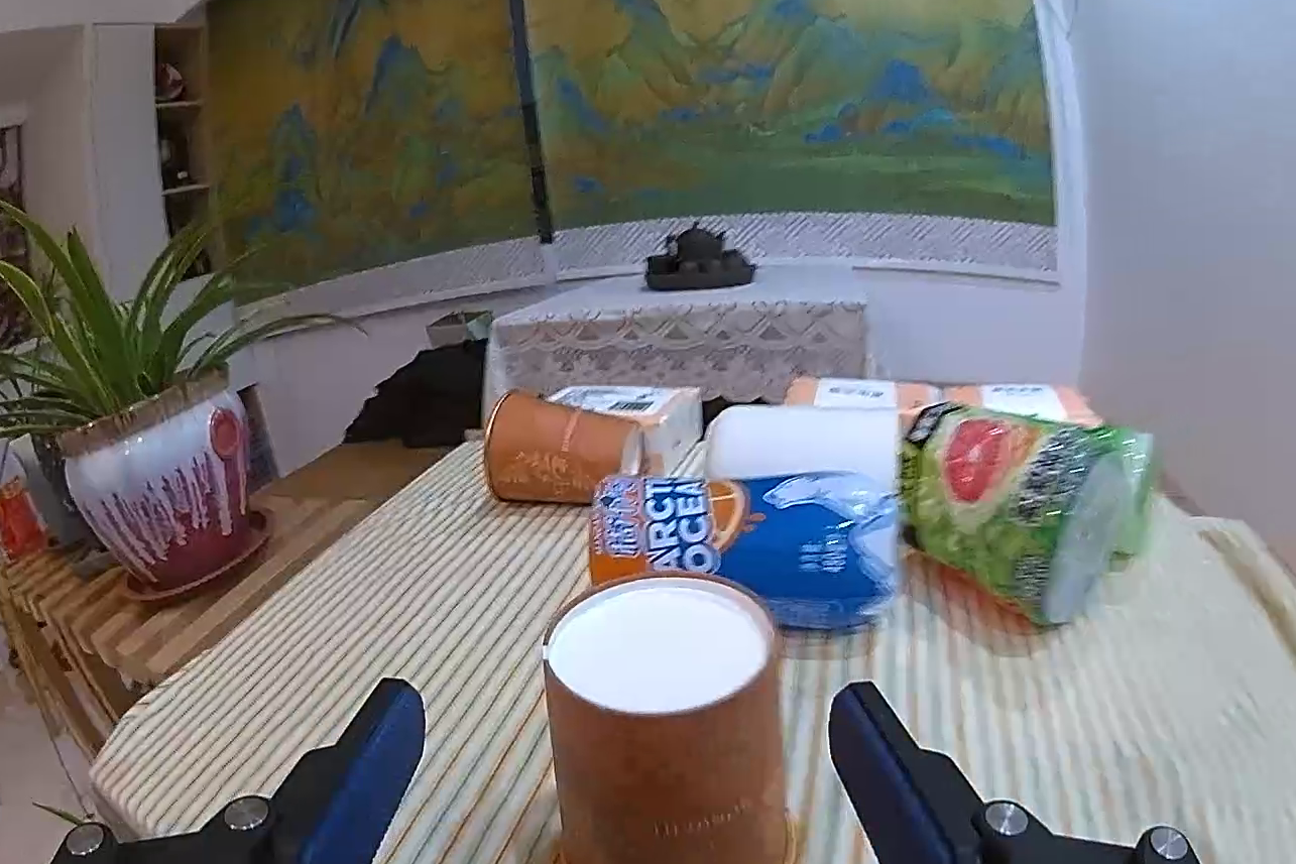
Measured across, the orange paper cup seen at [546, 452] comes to 6 centimeters.
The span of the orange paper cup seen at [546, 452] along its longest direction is 10 centimeters.
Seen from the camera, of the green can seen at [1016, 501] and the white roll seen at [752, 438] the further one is the white roll.
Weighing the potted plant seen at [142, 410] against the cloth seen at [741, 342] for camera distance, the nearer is the potted plant.
